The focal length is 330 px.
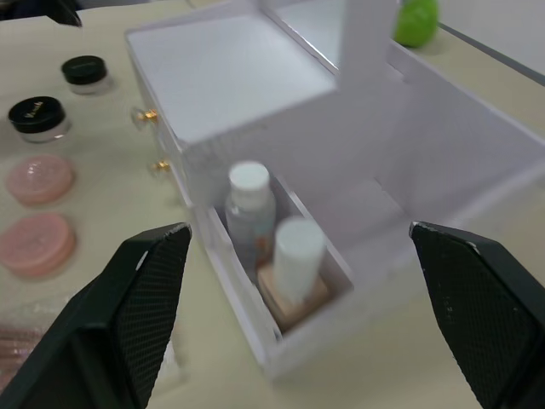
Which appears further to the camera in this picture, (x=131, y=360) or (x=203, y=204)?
(x=203, y=204)

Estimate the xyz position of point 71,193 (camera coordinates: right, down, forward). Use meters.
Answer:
(-0.197, -0.006, 0.328)

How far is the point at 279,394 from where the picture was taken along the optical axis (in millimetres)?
226

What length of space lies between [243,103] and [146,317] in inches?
7.20

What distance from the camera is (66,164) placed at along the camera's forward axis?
13.25 inches

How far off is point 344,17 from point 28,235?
30.1 cm

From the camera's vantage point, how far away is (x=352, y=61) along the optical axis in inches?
8.74

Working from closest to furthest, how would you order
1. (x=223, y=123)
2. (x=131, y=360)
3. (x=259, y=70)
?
(x=131, y=360)
(x=223, y=123)
(x=259, y=70)

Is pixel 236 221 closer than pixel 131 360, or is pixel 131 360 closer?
pixel 131 360

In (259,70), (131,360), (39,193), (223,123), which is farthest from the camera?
(39,193)

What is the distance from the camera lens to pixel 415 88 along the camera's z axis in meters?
0.249

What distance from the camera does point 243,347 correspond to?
24.5cm

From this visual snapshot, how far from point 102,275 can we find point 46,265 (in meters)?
0.258

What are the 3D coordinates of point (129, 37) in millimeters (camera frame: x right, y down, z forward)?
(-123, -141, 289)

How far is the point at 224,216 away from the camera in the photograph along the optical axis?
258 millimetres

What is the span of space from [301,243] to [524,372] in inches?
4.53

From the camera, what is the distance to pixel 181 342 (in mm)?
244

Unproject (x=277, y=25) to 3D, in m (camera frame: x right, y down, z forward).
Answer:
(0.005, -0.161, 0.308)

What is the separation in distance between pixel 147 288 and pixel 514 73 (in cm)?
64.0

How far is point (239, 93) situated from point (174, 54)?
81 mm

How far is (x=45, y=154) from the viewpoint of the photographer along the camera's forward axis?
34.7 centimetres

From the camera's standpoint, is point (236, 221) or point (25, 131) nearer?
point (236, 221)

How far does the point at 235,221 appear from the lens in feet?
0.742
